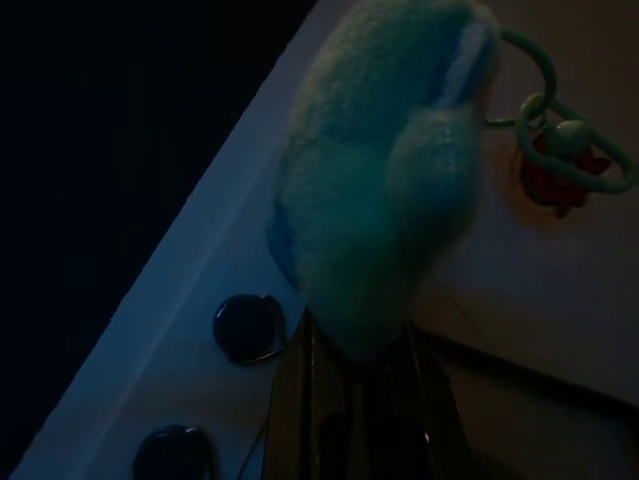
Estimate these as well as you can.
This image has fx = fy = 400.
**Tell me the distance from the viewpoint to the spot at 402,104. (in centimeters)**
7 cm.

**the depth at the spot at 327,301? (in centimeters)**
7 cm.

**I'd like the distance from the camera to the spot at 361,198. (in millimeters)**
70 mm.

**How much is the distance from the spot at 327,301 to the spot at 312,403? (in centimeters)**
2 cm.

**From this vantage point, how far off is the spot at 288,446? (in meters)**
0.06 m.

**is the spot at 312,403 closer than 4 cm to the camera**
No.

